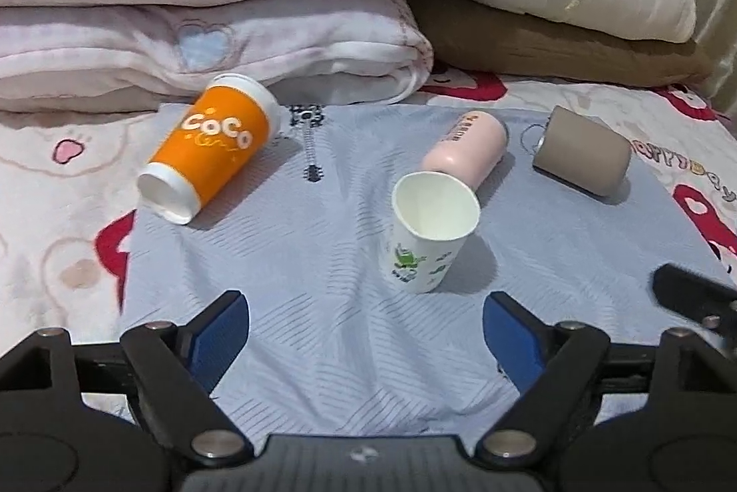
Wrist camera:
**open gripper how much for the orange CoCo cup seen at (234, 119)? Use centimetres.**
6.5 cm

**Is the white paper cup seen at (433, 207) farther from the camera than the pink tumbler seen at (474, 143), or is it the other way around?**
The pink tumbler

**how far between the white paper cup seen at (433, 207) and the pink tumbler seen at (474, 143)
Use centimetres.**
11.2 cm

